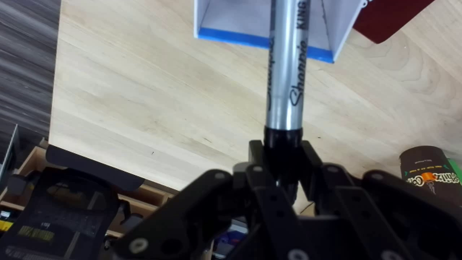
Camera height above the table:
0.271 metres
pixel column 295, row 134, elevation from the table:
0.177 metres
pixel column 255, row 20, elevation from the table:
0.094 metres
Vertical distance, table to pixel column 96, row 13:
0.000 metres
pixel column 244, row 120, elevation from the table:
0.000 metres
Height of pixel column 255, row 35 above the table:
0.111 metres
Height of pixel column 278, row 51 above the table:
0.151 metres
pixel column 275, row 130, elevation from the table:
0.177 metres
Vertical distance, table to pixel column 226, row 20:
0.105 metres
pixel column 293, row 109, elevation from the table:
0.169 metres
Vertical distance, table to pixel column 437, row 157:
0.024 metres
